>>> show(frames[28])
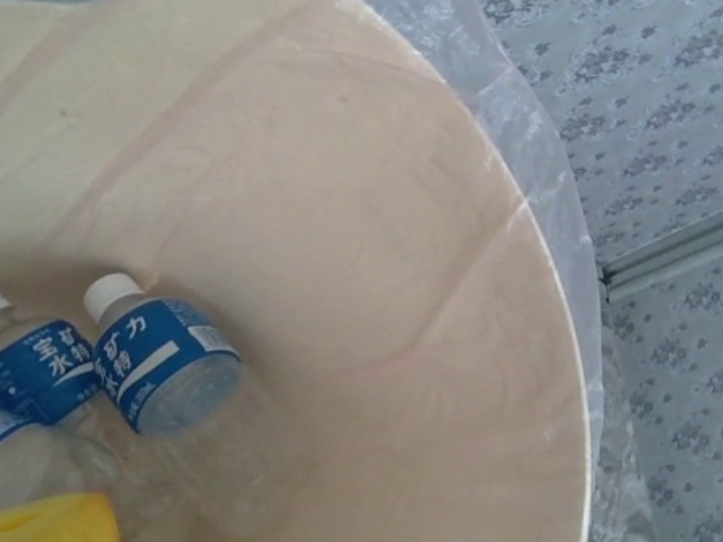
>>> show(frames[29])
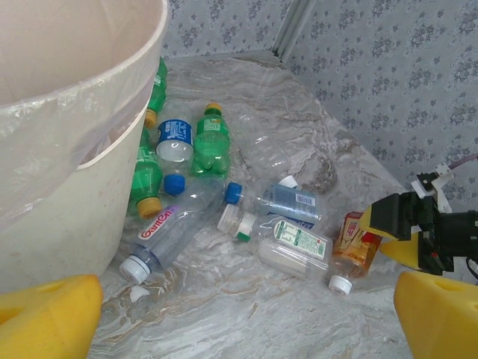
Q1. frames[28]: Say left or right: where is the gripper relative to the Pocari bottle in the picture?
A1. right

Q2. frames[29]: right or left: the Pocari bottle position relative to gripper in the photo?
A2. left

